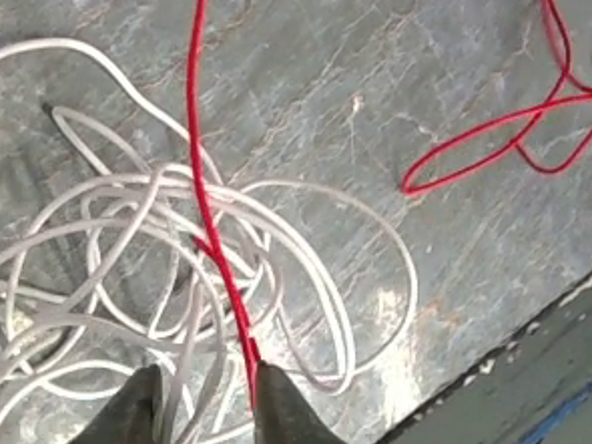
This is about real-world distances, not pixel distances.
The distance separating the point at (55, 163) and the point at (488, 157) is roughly 16.7 centimeters.
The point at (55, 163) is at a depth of 17.0 centimeters.
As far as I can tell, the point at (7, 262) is 16.8 centimeters from the camera.
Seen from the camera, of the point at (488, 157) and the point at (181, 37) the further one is the point at (488, 157).
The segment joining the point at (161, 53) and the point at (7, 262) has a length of 5.9 centimeters.
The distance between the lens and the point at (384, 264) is 26.0 centimeters.
